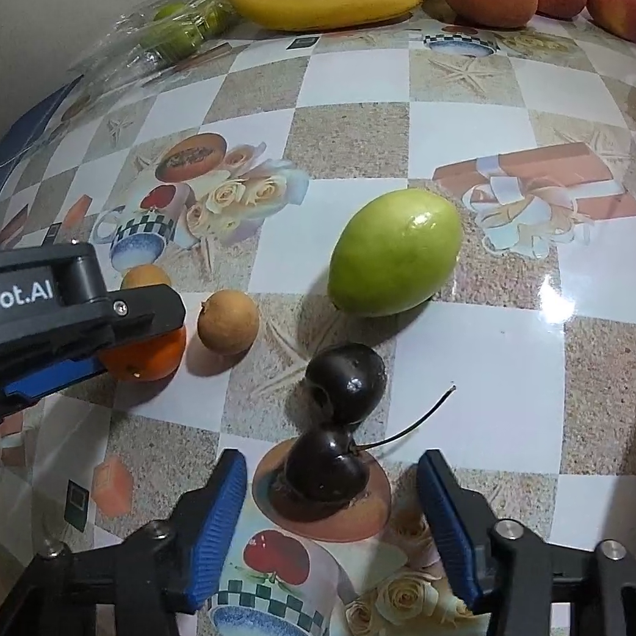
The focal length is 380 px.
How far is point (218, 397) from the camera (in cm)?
15.3
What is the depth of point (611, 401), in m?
0.114
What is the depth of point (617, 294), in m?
0.121
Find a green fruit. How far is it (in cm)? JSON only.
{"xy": [396, 251], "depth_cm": 11.3}
